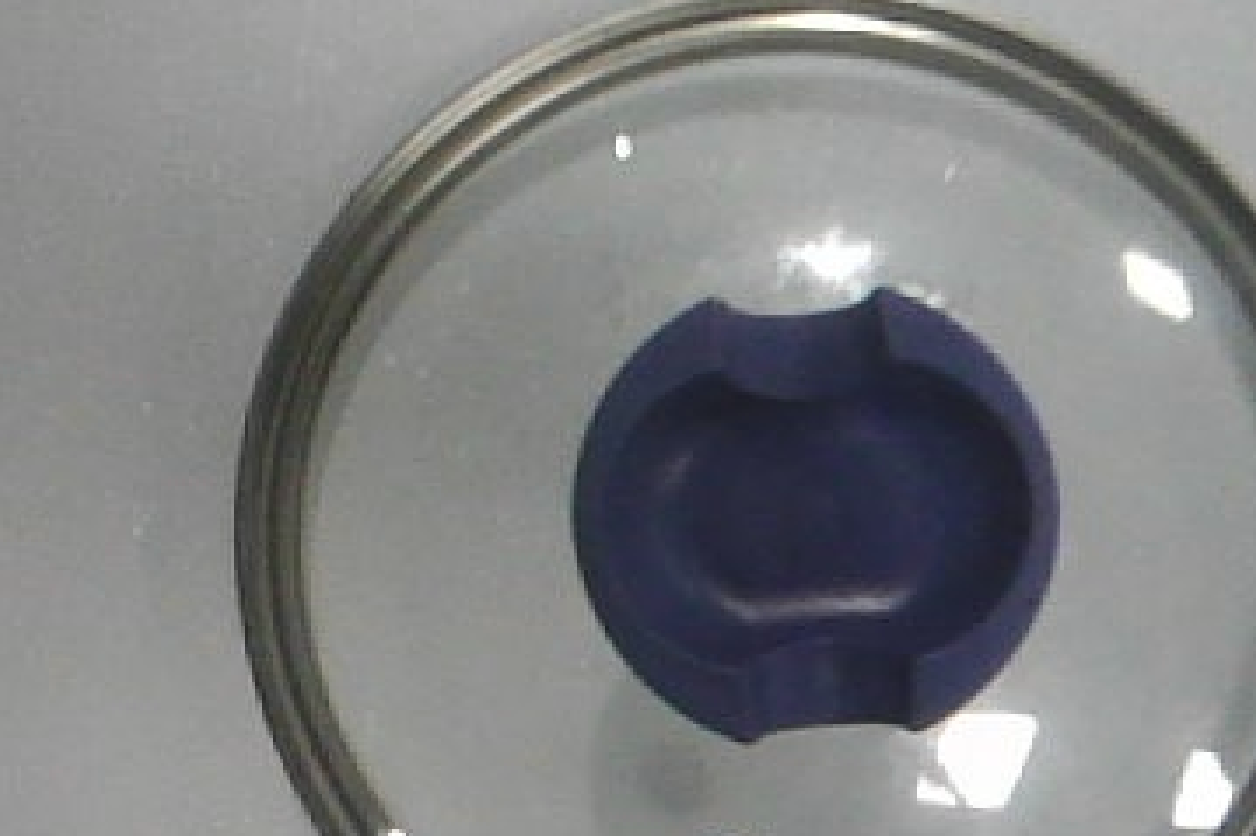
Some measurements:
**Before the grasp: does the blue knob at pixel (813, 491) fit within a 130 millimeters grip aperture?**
Yep.

